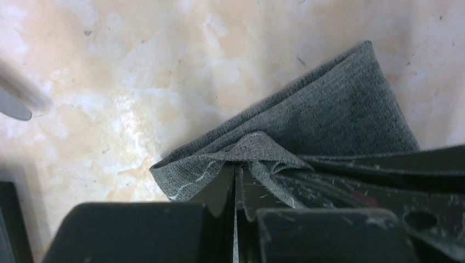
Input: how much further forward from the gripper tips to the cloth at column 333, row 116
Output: 18 mm
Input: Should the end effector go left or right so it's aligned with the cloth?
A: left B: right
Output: B
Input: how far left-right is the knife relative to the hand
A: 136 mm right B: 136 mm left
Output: B
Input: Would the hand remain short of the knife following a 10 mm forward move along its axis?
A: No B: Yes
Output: B
